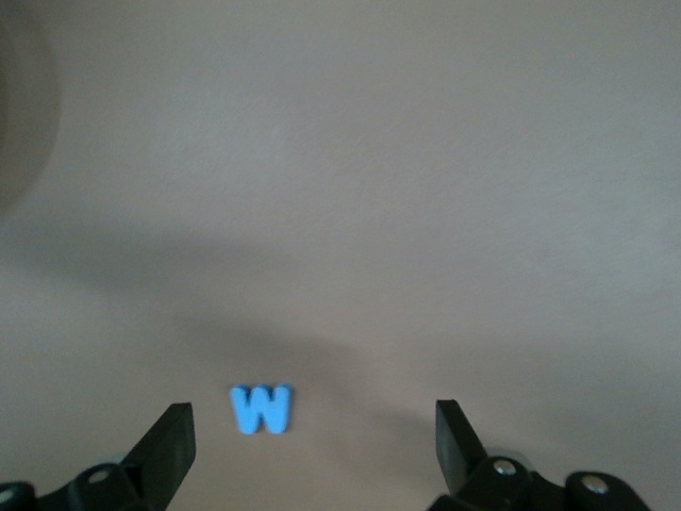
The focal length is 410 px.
(1) Is the separation between pixel [36, 197] and the camera under 6 inches?
Solution: no
(2) What distance is there between pixel [138, 468] and pixel [120, 182]?
Solution: roughly 8.8 inches
(3) Now find how far pixel [286, 421] is from pixel [554, 281].
Solution: roughly 7.6 inches
(4) Which one is closer up, pixel [120, 182] or pixel [138, 468]?
Solution: pixel [138, 468]
(5) Range to pixel [554, 281]?
Solution: roughly 9.9 inches
(6) i need the depth for pixel [258, 194]
Solution: roughly 10.7 inches
(7) How far away does pixel [438, 157] sit from the point where this was shot?
Solution: roughly 10.1 inches
